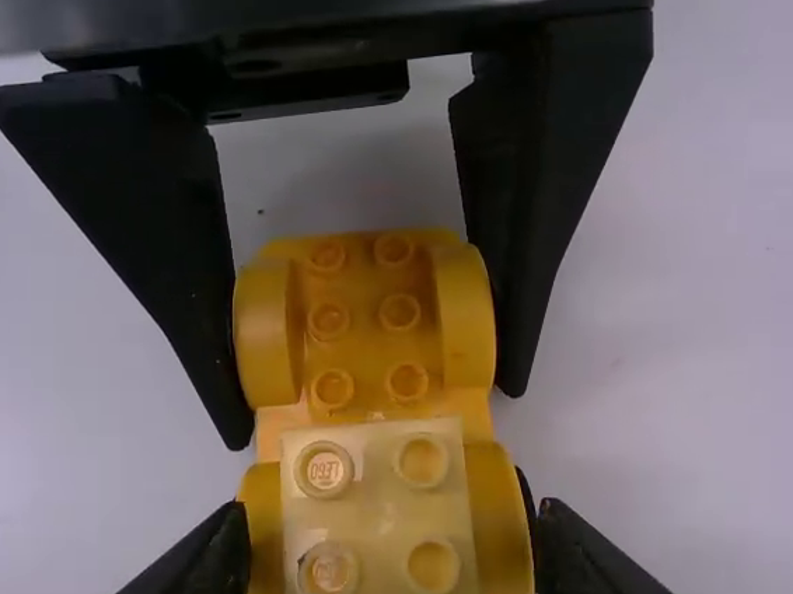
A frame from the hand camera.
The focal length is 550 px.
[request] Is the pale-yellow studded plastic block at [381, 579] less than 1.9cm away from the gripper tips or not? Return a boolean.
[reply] true
